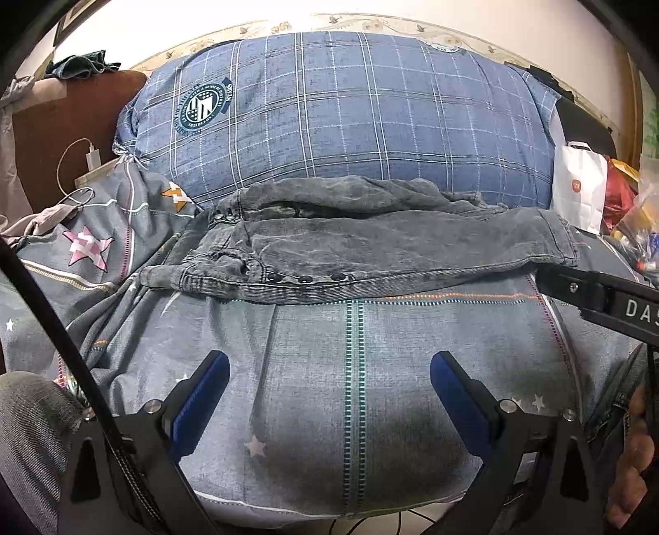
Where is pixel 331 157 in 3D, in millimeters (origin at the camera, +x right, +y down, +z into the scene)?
(6, -258, 480)

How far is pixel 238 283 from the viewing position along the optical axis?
0.23m

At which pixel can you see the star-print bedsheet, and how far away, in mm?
(354, 371), 186 mm

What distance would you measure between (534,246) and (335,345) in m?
0.28

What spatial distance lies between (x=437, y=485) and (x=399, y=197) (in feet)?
1.18

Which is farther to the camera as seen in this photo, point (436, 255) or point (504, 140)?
point (504, 140)

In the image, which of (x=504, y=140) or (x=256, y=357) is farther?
(x=504, y=140)

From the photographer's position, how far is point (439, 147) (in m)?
0.47

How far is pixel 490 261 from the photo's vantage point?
0.28 meters

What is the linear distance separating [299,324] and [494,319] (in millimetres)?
194

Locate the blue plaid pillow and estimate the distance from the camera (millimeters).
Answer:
(342, 124), 456 millimeters

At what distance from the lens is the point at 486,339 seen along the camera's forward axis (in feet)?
0.65

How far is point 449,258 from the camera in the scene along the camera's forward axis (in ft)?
0.94

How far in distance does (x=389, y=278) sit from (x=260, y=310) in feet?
0.42

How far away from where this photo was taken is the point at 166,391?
0.17m

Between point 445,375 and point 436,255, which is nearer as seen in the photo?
point 445,375

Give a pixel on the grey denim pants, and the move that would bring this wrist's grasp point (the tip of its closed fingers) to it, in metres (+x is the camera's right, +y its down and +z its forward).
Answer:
[371,251], offset (0.052, -0.071, 0.173)

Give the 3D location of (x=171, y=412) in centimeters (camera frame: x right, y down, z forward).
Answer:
(-5.1, 4.2, 6.2)

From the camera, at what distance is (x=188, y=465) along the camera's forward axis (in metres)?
0.13

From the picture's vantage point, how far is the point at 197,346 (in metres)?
0.20
